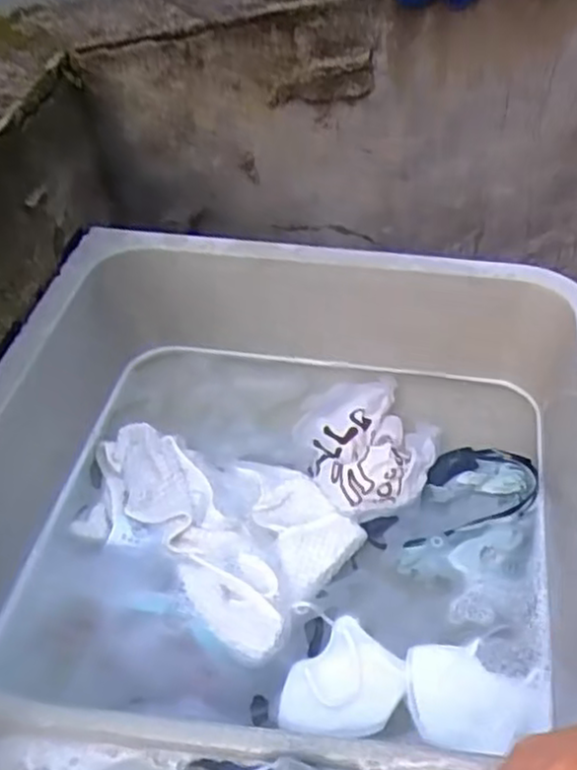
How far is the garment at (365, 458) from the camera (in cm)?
81.7
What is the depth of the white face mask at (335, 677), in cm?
63.9
